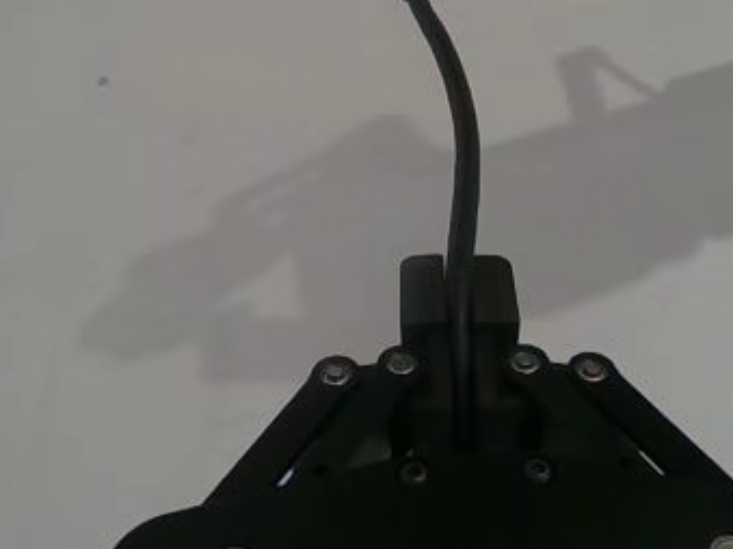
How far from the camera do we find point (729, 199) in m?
0.246

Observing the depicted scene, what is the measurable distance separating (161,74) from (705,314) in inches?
9.85

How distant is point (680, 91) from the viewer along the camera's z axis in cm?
27.2

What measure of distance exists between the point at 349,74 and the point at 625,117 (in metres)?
0.112

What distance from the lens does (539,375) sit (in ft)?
0.482

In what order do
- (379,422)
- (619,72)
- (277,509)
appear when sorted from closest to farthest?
(277,509)
(379,422)
(619,72)

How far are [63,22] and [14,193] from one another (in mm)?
107

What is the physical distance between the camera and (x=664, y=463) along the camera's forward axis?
13.0 cm

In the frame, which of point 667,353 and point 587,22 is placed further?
point 587,22

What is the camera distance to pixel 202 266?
30.4cm

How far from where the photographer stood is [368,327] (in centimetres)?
26.7

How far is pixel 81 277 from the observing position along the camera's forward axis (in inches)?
12.68

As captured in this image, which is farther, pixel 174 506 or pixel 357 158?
pixel 357 158

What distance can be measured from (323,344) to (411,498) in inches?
6.30

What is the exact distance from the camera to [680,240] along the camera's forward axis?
24.4 cm

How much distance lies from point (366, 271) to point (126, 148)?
0.436 ft

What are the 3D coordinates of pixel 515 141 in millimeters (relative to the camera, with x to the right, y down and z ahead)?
(51, -45, 285)

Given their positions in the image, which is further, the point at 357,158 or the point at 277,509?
the point at 357,158

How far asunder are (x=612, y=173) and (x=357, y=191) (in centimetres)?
8.7

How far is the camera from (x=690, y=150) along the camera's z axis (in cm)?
25.9

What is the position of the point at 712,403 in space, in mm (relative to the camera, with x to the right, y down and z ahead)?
(90, 33, 217)

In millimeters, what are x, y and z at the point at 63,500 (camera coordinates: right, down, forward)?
(-93, 69, 273)

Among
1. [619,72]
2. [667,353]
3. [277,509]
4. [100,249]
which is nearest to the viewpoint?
[277,509]
